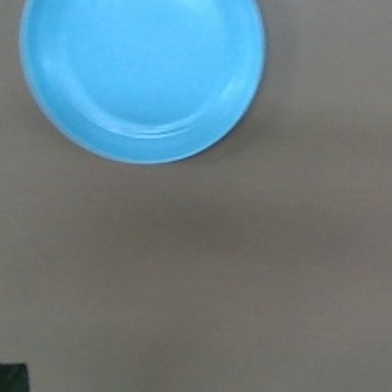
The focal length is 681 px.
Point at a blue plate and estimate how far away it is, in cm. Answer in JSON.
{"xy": [142, 42], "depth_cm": 57.2}
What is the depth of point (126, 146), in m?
0.581
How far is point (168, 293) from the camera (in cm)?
63.2
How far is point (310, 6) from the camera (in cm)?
57.8
